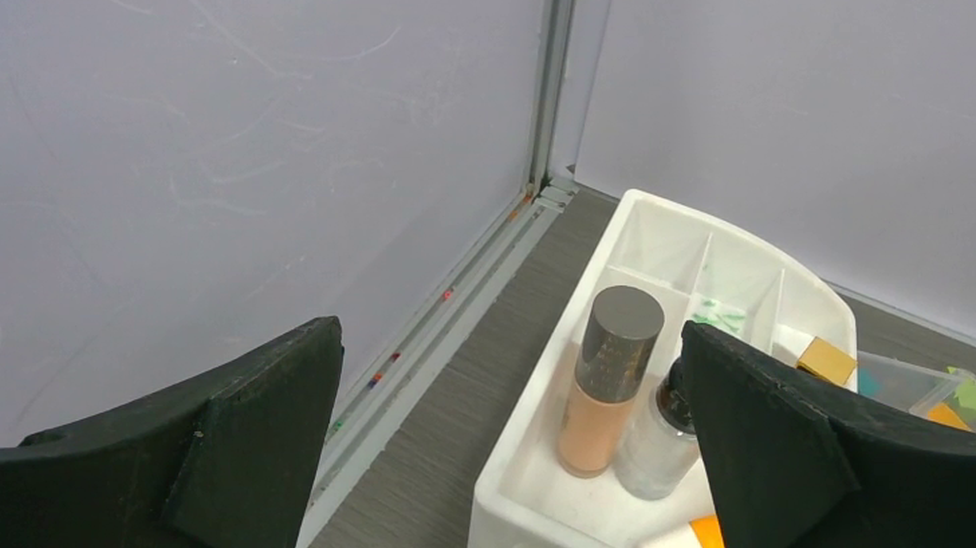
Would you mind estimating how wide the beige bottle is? 2.8cm
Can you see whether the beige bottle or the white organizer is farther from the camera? the white organizer
